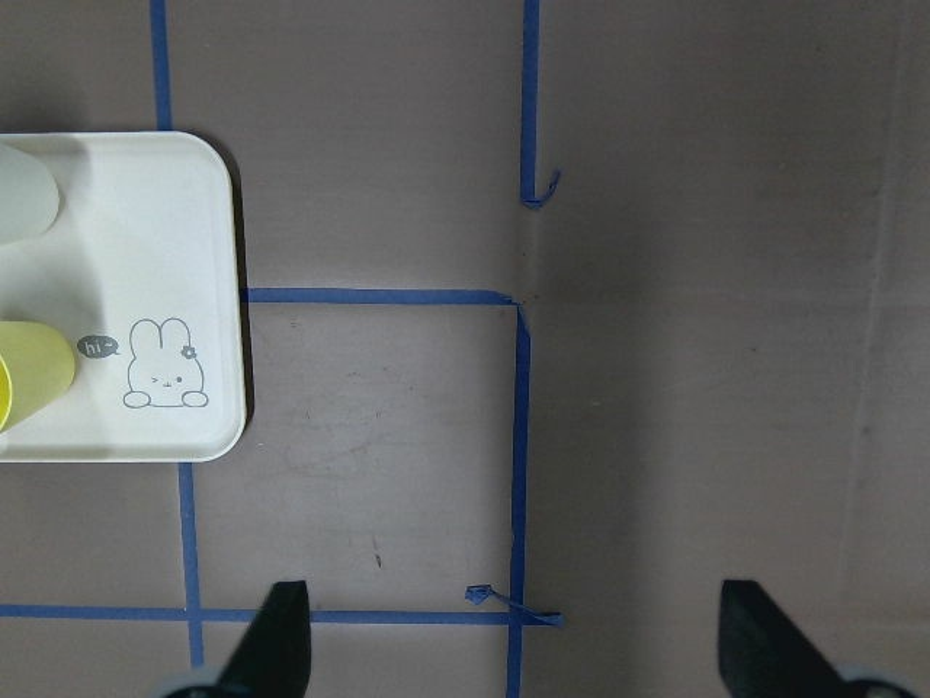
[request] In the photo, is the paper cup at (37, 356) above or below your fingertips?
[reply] above
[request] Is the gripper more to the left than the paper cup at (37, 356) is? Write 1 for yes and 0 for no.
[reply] 0
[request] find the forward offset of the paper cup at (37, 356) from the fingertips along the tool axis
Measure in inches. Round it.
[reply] 10 inches
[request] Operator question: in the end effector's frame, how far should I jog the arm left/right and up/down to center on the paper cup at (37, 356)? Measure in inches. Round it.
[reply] 11 inches left / 1 inch up
